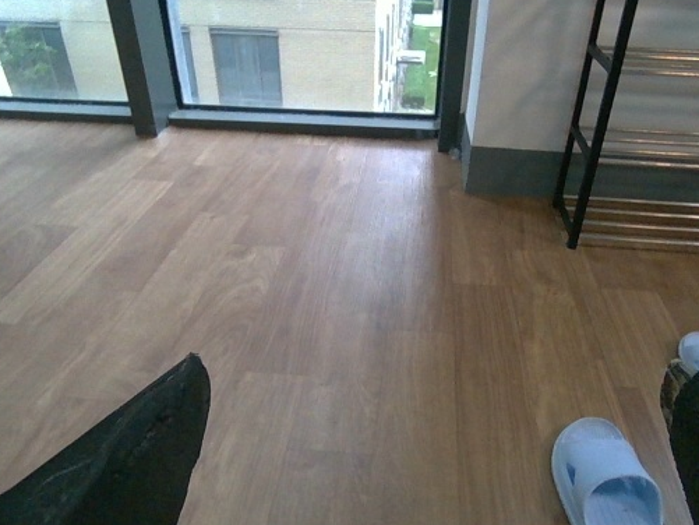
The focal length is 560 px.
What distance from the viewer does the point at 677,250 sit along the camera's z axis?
1.070 meters

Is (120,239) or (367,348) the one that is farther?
(120,239)

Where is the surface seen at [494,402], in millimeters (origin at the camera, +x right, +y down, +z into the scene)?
(199, 192, 754)

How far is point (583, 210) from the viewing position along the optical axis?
106.4 centimetres

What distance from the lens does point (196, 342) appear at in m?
0.881

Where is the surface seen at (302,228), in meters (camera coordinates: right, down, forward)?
(-0.098, -0.072, 1.179)

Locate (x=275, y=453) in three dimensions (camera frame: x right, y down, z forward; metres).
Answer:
(-0.091, 0.237, 0.700)

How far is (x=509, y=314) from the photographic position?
913mm

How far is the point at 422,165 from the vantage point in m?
1.449

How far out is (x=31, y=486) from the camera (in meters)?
0.068

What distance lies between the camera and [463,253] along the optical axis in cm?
107.8

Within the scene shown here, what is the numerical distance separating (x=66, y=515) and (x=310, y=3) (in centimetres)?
170.9

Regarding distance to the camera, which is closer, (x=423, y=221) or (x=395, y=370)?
(x=395, y=370)

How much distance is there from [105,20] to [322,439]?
1.526m

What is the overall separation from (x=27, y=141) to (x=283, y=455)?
1.397m

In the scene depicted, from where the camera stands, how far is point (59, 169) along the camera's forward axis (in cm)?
146.9

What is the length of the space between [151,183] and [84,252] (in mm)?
319

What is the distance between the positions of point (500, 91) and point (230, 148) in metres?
0.769

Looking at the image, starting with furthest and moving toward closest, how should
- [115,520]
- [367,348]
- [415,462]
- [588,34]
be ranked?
[588,34], [367,348], [415,462], [115,520]

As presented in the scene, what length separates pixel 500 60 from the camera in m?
1.118

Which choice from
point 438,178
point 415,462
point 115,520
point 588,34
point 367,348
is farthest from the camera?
point 438,178

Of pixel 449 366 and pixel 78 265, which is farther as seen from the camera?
pixel 78 265

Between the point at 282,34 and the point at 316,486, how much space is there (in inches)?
54.02
